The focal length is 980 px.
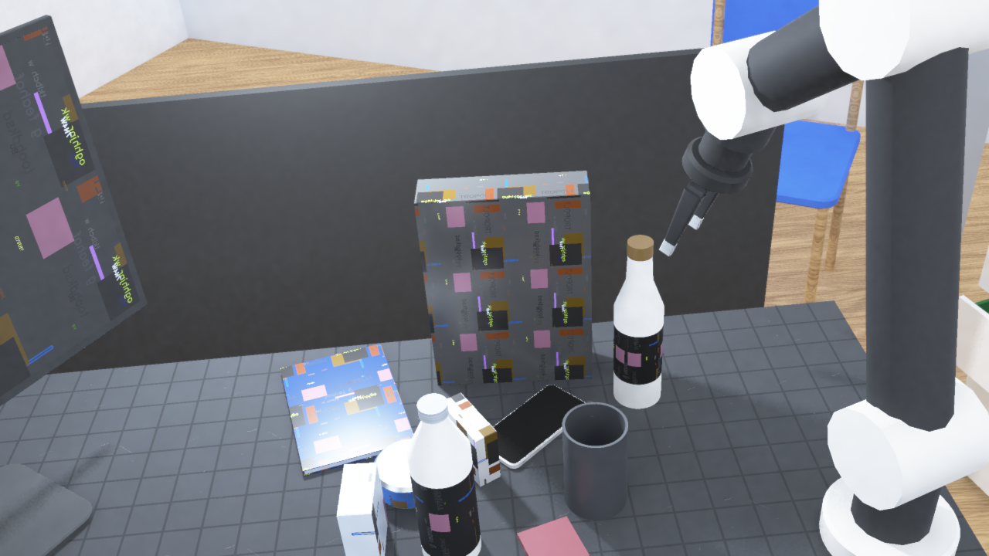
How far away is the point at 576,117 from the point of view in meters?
1.533

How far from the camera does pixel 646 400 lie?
4.022 feet

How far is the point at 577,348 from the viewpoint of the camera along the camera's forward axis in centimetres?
125.6

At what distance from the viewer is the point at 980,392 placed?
83.11 inches

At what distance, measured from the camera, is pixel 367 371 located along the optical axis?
131.4 centimetres

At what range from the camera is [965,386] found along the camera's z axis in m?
0.946

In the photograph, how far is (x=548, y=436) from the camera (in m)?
1.191

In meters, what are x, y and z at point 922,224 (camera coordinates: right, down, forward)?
(0.364, -0.046, 0.832)

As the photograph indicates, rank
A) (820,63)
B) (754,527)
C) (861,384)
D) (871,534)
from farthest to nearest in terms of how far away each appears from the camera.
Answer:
(861,384), (754,527), (871,534), (820,63)

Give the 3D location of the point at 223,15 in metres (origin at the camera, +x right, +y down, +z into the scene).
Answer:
(-1.307, -1.270, 4.727)

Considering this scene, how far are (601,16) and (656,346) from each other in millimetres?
2922

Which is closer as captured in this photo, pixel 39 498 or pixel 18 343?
pixel 18 343

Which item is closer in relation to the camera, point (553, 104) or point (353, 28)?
point (553, 104)

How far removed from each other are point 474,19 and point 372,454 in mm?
3219

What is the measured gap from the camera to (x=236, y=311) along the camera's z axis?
170.0cm

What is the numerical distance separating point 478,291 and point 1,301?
0.533m

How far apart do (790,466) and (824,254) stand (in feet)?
6.538
